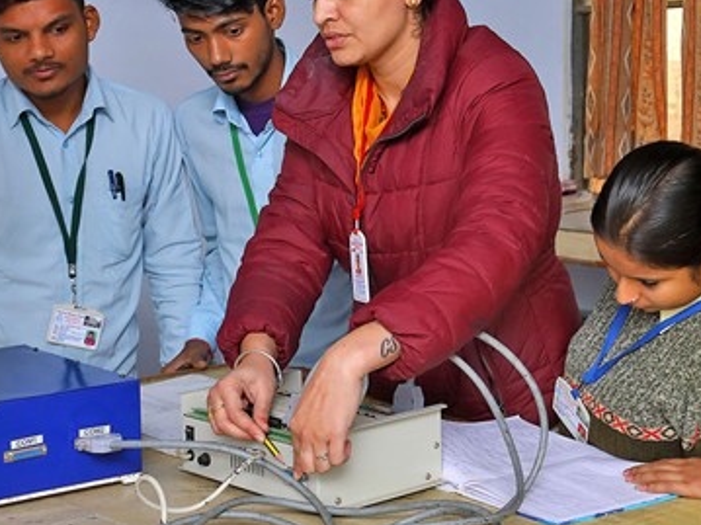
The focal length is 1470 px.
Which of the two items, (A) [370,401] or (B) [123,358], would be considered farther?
(B) [123,358]

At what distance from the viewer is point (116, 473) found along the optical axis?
6.03 ft

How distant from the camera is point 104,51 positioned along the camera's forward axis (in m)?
4.19

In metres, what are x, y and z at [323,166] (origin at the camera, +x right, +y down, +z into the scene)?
(-0.04, -0.14, 2.12)

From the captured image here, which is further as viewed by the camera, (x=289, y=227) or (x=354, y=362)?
(x=289, y=227)

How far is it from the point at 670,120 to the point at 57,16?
2.10 m

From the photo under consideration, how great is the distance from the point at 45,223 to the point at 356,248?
3.12 ft

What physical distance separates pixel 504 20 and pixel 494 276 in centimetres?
298

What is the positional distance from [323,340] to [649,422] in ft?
3.23

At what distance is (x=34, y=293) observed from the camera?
2787 millimetres

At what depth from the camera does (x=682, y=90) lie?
408cm

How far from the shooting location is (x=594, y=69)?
4282mm

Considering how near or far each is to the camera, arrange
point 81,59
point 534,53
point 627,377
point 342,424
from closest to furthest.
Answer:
point 342,424 < point 627,377 < point 81,59 < point 534,53

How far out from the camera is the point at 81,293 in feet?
9.23

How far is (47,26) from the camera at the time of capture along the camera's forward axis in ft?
8.87

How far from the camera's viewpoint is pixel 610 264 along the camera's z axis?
193cm

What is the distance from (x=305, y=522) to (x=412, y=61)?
2.30ft

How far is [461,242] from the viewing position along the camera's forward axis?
5.92ft

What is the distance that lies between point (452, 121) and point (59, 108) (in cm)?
109

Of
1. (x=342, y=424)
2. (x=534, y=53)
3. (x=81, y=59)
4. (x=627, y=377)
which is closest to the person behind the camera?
(x=342, y=424)

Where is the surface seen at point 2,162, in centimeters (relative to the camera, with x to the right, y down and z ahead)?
(-65, -19, 281)

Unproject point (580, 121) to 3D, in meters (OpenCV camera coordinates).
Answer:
(0.71, -0.43, 4.49)
